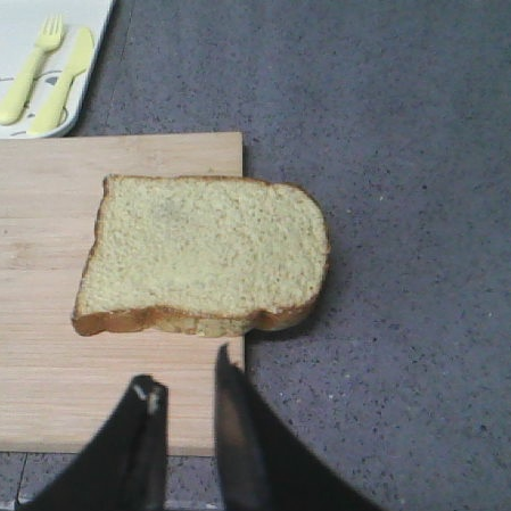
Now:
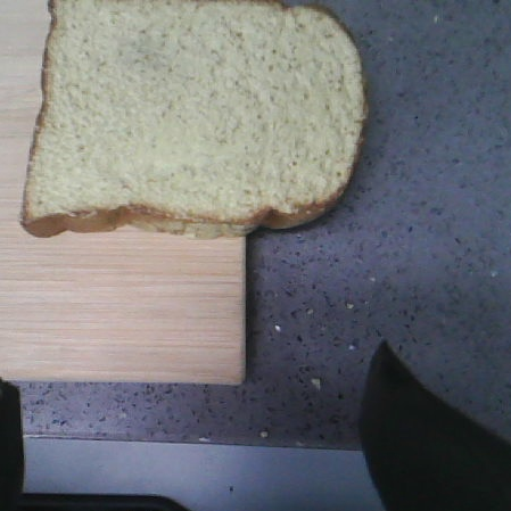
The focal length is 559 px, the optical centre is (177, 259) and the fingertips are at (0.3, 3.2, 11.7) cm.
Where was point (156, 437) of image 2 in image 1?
[169, 503]
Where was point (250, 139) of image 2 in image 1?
[245, 264]
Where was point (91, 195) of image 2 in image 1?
[126, 299]
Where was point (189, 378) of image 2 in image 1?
[198, 443]
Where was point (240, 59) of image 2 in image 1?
[237, 215]
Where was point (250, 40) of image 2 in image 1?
[244, 203]
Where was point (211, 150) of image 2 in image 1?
[216, 271]
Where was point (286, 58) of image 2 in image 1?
[269, 214]
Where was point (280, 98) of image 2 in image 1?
[266, 238]
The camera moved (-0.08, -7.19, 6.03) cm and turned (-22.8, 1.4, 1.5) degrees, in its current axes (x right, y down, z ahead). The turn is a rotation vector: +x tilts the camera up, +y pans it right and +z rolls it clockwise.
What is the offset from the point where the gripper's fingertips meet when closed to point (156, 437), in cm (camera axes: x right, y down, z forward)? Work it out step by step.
Same point in image 1: (169, 503)
Lens distortion: small
With the camera's turn undone = (169, 503) rotated by (22.8, -1.4, -1.5) degrees = (159, 267)
Disparity in y = 267 - 437 = -170 px
Pixels from centre = 267 - 259 = 8 px
Depth = (focal length × move down - pixels from centre × move ahead) / disparity = (559 × (-7.19) - 8 × 6.03) / (-170) = (-4019.21 - 48.24) / (-170) = -4067.45 / (-170) = 23.9 cm
Right of the camera = (x - centre x) × depth / focal length = (156 - 177) × 23.9 / 559 = -0.9 cm
Down from the camera = (y - centre y) × depth / focal length = (437 - 259) × 23.9 / 559 = 7.6 cm
Offset = (right, down, depth) - fingertips = (-0.9, 7.6, 23.9) - (0.3, 3.2, 11.7) = (-1.2, 4.4, 12.2) cm
Is that point where the fingertips would close? no
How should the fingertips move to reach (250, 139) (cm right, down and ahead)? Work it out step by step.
Same point in image 1: (245, 264)
Lens distortion: small
With the camera's turn undone = (245, 264) rotated by (22.8, -1.4, -1.5) degrees = (233, 28)
Disparity in y = 28 - 139 = -111 px
Pixels from centre = 28 - 259 = -231 px
Depth = (focal length × move down - pixels from centre × move ahead) / disparity = (559 × (-7.19) - (-231) × 6.03) / (-111) = (-4019.21 - (-1392.93)) / (-111) = -2626.28 / (-111) = 23.7 cm
Right of the camera = (x - centre x) × depth / focal length = (250 - 177) × 23.7 / 559 = 3.1 cm
Down from the camera = (y - centre y) × depth / focal length = (139 - 259) × 23.7 / 559 = -5.1 cm
Offset = (right, down, depth) - fingertips = (3.1, -5.1, 23.7) - (0.3, 3.2, 11.7) = (2.8, -8.3, 12.0) cm
Is that point where the fingertips would close? no
